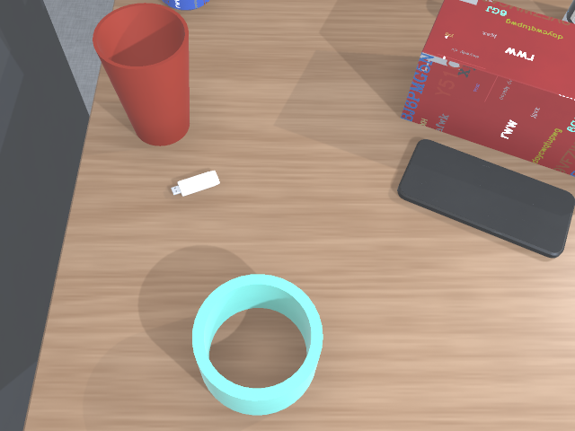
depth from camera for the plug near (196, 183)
510 mm
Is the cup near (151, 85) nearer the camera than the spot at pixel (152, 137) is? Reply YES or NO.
YES
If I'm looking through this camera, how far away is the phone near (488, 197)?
513 mm
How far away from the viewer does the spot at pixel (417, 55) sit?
613 mm
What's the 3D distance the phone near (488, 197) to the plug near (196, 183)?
264 mm
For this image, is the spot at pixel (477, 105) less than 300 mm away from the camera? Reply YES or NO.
NO
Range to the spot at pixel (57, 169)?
869 mm
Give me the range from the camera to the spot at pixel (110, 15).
465 mm
